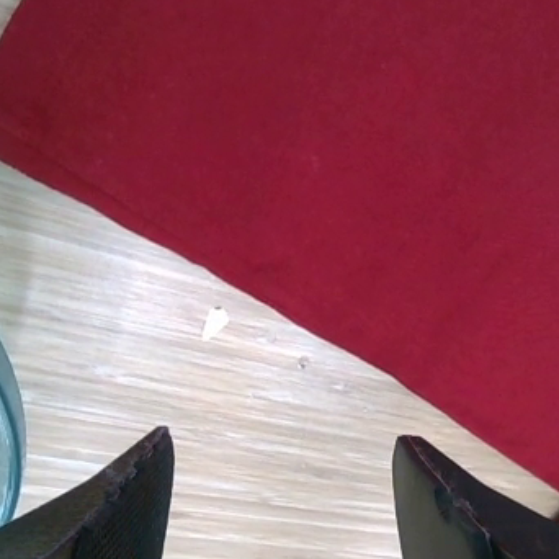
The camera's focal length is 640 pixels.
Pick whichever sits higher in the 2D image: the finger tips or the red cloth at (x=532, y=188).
the red cloth at (x=532, y=188)
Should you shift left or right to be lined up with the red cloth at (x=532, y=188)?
right
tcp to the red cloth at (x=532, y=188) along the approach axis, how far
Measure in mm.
156 millimetres
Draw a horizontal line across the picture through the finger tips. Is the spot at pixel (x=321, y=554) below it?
yes
